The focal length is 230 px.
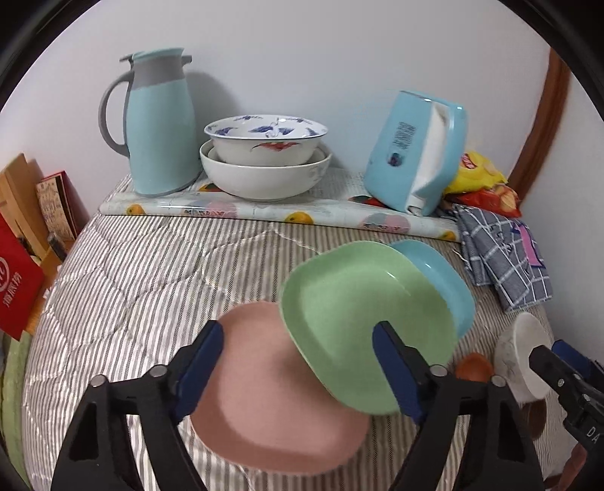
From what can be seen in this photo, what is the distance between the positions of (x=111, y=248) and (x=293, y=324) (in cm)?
28.2

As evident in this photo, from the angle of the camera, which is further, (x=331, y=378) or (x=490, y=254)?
(x=490, y=254)

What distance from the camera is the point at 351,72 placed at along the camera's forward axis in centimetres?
30.3

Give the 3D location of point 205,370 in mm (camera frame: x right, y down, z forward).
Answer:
(-39, 45, 85)

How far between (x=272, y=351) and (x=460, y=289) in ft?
0.798

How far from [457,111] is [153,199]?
0.446 meters

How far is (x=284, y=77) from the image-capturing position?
0.311m

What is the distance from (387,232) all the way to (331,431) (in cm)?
27.3

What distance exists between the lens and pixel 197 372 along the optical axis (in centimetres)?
7.8

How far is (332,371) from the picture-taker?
160 millimetres

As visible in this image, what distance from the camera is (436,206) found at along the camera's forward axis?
35.9cm

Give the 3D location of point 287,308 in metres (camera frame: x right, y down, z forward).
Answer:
(-0.008, 0.035, 0.175)

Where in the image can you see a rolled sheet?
[279, 211]

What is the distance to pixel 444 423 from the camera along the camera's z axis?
4.6 centimetres

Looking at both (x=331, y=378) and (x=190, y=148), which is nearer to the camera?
(x=331, y=378)

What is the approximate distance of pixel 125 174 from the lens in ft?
1.320

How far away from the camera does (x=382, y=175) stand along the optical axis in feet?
1.114

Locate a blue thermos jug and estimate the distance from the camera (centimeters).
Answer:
(158, 125), 24.5 centimeters

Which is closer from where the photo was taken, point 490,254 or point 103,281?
point 103,281
